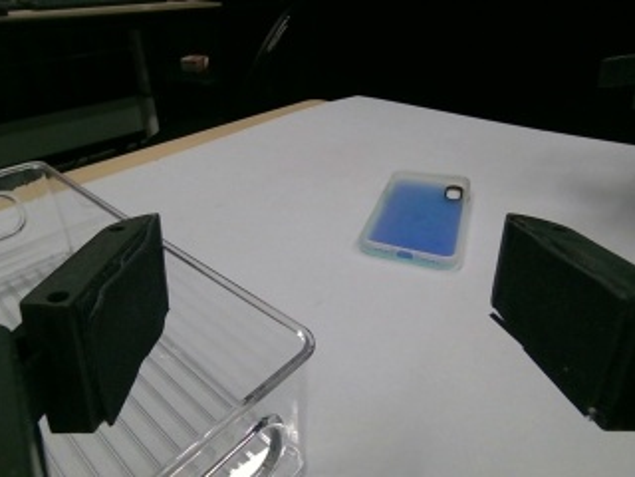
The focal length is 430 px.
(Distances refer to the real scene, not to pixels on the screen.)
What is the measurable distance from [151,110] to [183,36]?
56.3 cm

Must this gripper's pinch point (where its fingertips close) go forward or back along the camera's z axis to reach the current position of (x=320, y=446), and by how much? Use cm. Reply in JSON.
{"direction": "forward", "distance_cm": 8.4}

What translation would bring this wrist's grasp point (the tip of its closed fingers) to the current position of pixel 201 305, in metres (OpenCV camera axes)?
(-0.059, 0.029, 0.086)

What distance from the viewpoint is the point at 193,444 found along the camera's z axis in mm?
118

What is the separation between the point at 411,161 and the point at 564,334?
421 millimetres

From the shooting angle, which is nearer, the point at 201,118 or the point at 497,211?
the point at 497,211

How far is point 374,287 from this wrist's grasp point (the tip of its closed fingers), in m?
0.189

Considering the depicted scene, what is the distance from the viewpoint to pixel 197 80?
1.937m

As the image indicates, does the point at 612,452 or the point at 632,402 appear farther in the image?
the point at 612,452

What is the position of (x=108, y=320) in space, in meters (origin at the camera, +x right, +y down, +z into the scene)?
(-0.038, 0.015, 0.076)

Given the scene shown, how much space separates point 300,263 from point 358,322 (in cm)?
7.2

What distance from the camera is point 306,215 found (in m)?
0.379

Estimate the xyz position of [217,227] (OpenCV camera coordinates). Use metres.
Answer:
(-0.084, -0.009, 0.359)

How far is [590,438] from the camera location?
0.661 feet

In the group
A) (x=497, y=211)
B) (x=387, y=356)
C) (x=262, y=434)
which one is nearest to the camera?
(x=262, y=434)

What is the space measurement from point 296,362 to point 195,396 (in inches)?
3.99

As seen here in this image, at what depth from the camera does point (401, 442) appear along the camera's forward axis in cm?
19.8

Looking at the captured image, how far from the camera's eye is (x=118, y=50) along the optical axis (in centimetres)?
170.6

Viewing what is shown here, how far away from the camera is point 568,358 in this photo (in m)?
0.080

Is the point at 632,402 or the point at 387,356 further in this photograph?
the point at 387,356

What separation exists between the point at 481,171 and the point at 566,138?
0.601ft

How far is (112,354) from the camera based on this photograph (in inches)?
3.04

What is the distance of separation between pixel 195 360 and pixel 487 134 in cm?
48.7

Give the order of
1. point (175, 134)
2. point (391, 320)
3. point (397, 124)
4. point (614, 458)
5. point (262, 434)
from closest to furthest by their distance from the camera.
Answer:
point (262, 434), point (614, 458), point (391, 320), point (397, 124), point (175, 134)

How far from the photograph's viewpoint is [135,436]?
0.640 ft

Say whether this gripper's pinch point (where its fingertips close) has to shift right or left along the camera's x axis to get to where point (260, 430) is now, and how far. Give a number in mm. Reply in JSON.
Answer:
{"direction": "left", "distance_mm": 24}

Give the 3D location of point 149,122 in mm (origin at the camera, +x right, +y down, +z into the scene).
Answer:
(-718, -496, 1810)
